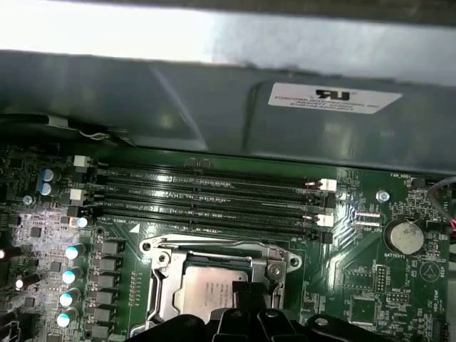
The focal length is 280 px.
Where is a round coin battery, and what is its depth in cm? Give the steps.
Position in the image: (403, 236)
Edge pixels: (390, 250), (417, 224)
Size in the image = √((417 - 390)² + (250 - 224)²) = 37 px
True size ≈ 2.2 cm
Depth = focal length × true size / size in the image = 280 × 2.2 / 37 = 16.6 cm
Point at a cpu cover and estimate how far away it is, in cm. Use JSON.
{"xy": [206, 288], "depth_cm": 17.0}
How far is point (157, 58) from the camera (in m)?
0.035
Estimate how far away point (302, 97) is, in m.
0.073
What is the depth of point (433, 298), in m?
0.173
